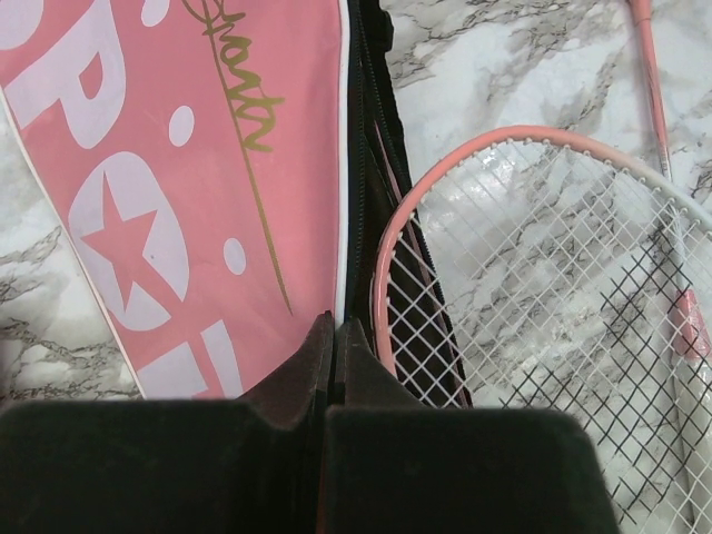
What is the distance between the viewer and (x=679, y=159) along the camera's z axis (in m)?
0.300

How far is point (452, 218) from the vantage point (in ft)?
0.959

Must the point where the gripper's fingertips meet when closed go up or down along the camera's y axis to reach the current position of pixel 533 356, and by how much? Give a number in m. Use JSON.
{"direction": "down", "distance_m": 0.038}

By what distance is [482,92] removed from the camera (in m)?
0.296

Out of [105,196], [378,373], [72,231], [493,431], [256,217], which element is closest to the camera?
[493,431]

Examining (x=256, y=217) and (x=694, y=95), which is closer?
(x=256, y=217)

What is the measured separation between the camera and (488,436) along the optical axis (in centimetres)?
3.3

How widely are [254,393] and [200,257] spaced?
151 millimetres

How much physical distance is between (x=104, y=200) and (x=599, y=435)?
34.9cm

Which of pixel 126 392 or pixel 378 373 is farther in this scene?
pixel 126 392

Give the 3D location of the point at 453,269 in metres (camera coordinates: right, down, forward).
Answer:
(0.063, -0.002, 0.291)

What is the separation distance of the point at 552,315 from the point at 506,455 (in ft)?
0.942

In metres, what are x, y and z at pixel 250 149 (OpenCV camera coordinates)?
(-0.046, -0.053, 0.187)

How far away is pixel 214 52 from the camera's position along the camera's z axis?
19.8 centimetres

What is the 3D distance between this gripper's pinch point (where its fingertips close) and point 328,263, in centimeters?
2.6

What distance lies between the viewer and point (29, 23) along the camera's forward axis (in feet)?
0.874

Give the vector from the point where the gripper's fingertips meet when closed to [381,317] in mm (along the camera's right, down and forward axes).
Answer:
(15, -1, 22)

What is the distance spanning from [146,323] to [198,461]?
25.0cm

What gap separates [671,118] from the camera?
0.301 meters

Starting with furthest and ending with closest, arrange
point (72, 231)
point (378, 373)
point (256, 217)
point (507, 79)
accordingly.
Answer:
1. point (507, 79)
2. point (72, 231)
3. point (256, 217)
4. point (378, 373)

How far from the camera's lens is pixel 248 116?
0.187 metres

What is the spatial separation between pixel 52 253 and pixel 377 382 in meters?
0.283

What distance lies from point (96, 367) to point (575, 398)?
31.7 cm

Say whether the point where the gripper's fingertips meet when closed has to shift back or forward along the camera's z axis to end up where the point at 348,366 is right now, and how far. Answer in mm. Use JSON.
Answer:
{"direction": "back", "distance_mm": 51}

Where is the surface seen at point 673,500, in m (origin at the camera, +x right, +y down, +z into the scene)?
(0.212, 0.154, 0.291)

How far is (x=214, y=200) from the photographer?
20.6 centimetres

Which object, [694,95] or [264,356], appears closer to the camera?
[264,356]
